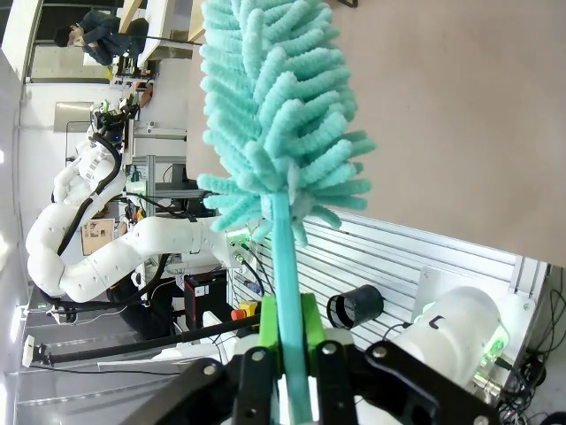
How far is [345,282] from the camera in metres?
0.75

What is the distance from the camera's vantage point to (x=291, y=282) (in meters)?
0.12

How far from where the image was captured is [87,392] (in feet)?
9.29

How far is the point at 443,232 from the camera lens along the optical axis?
0.40 meters

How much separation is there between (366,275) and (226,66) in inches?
24.85

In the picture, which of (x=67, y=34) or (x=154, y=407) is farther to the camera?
(x=67, y=34)

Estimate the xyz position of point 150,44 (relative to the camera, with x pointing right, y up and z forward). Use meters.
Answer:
(-0.798, 1.048, 1.611)

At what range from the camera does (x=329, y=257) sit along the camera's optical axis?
79.1 centimetres

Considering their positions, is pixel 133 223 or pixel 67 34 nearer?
pixel 67 34

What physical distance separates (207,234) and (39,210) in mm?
5740

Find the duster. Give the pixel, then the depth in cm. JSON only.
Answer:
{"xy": [273, 115], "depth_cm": 13.2}

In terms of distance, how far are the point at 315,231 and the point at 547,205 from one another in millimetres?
591

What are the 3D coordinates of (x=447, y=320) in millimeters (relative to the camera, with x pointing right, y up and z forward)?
(245, -151, 411)

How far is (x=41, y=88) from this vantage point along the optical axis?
13.946ft

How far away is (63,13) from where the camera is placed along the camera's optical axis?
394.2 centimetres

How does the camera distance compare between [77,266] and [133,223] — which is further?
[133,223]

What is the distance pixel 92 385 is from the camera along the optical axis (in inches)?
117.37

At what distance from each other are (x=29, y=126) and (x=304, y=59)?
642.0 cm
